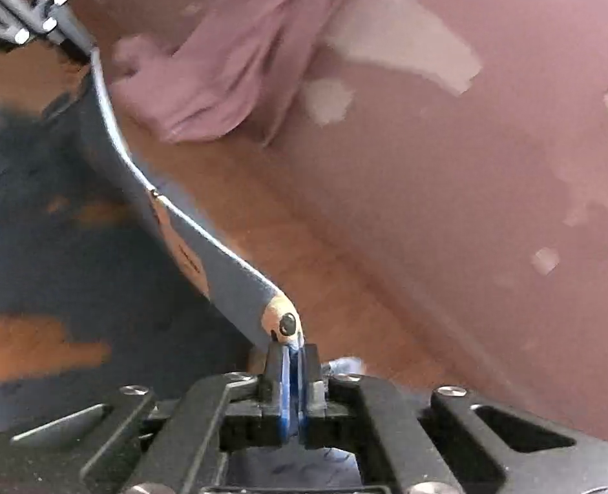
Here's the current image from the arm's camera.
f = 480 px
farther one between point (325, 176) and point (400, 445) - Point (325, 176).
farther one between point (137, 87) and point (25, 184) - Point (137, 87).
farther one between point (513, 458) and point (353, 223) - Point (353, 223).
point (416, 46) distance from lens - 0.609 metres.
